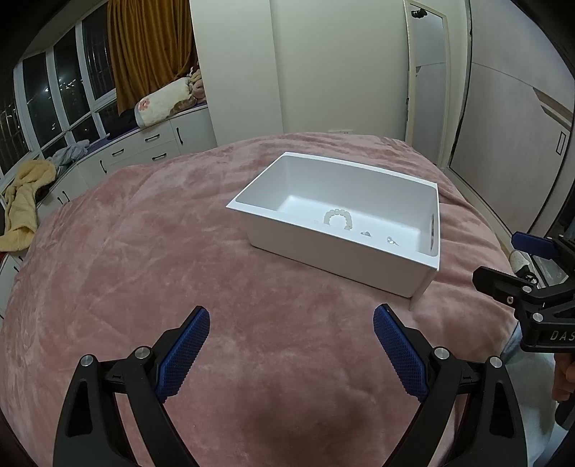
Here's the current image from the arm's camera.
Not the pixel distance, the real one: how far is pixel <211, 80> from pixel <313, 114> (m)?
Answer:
0.616 metres
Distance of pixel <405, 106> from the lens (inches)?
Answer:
42.9 inches
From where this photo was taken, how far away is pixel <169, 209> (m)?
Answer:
0.456 metres
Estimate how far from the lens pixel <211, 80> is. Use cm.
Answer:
82.0 centimetres
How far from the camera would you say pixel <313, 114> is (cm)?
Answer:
112.7 centimetres
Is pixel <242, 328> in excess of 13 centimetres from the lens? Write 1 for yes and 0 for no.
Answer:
1
